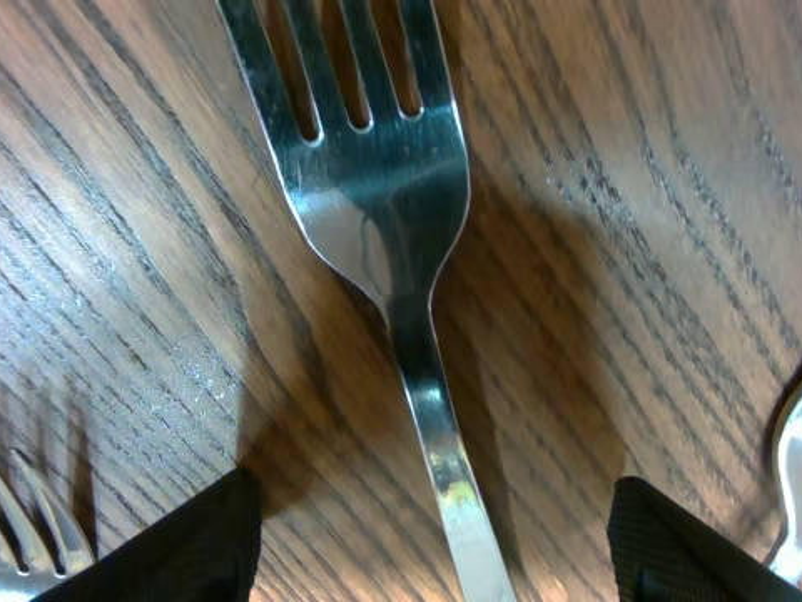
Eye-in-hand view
Can you confirm the jaws are lined up with the metal fork located at (375,178) to within 3 centimeters? (Y/N)
=> N
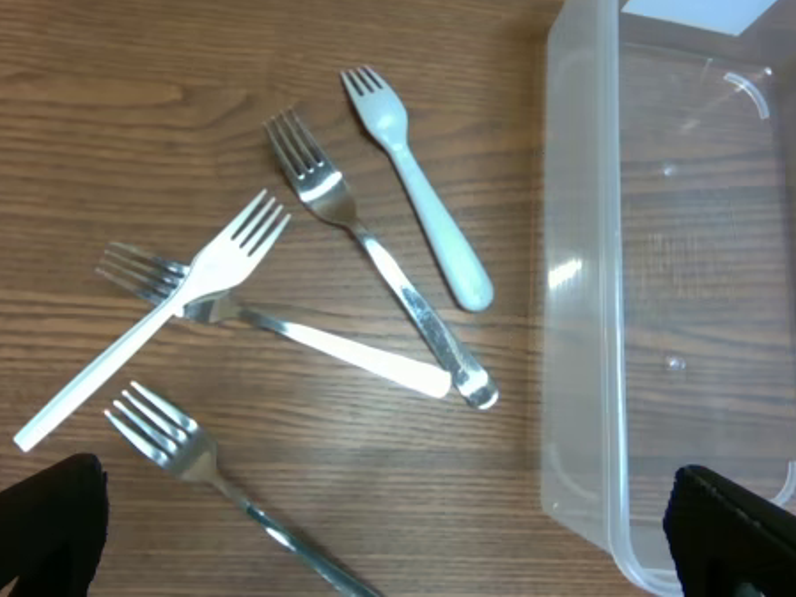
Can you confirm the jaws are lined up with the white plastic fork located at (374,100) to within 4 centimeters? (Y/N)
=> Y
